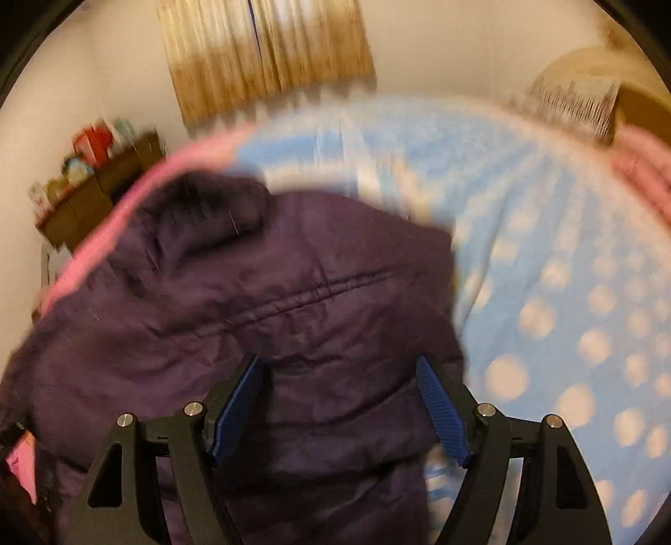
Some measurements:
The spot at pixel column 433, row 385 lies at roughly 3.5 inches from the camera.
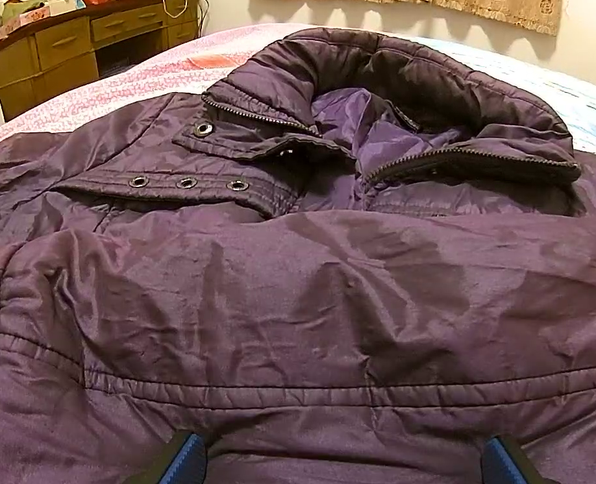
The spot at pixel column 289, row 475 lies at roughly 3.4 inches from the camera.
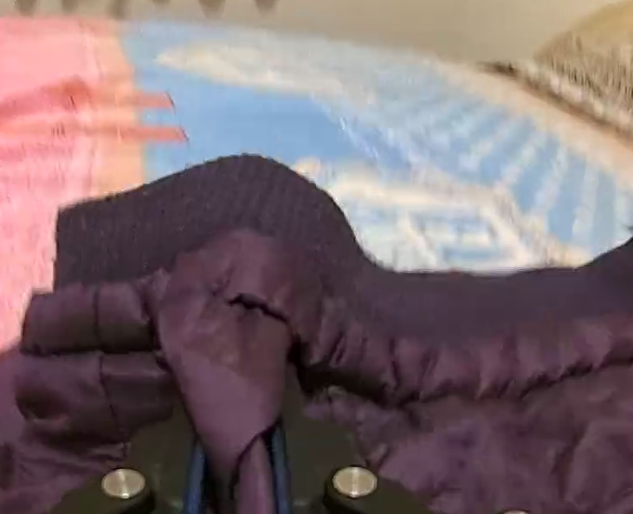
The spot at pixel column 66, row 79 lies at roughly 21.1 inches from the camera.
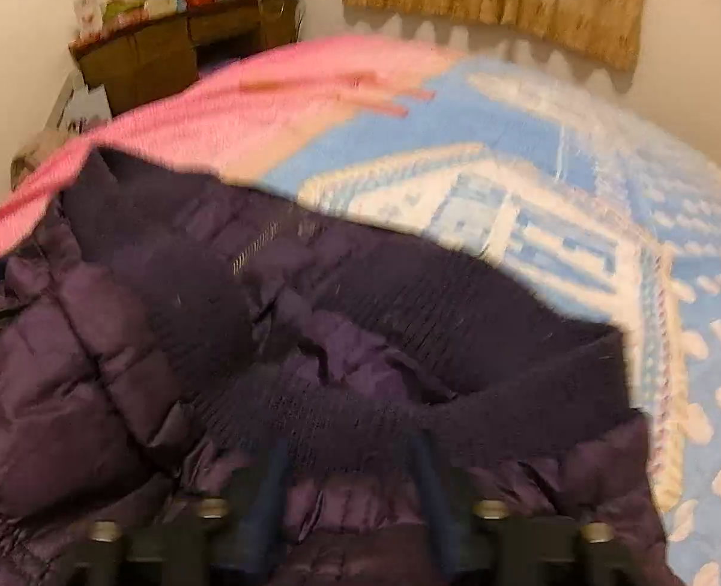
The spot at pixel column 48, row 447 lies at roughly 3.0 inches from the camera.
